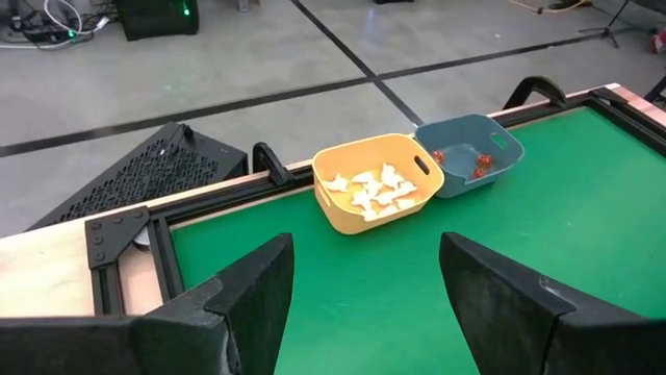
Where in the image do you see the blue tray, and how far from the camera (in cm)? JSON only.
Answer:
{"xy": [470, 153], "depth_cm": 54.3}

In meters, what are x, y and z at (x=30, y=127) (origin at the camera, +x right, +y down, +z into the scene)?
(-1.391, -0.284, 1.518)

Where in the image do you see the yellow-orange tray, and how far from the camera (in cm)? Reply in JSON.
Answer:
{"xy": [372, 182], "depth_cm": 46.7}

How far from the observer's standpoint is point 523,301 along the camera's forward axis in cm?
6.6

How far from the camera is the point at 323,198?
1.325 ft

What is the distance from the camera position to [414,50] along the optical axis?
243.1 centimetres

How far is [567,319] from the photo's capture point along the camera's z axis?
0.057 metres

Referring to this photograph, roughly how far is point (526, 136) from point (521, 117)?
46 millimetres

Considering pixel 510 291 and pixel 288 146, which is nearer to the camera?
pixel 510 291

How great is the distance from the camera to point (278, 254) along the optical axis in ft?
0.281

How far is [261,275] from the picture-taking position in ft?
0.243

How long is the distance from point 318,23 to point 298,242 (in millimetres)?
2498

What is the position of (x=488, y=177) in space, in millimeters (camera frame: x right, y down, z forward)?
(213, -18, 472)

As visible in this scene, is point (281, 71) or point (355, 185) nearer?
point (355, 185)

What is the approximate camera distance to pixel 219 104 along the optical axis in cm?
176.8

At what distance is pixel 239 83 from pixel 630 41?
142.31 inches

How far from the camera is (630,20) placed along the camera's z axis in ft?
11.468

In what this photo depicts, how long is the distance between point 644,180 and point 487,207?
336 millimetres

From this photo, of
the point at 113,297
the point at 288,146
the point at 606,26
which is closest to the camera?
the point at 113,297
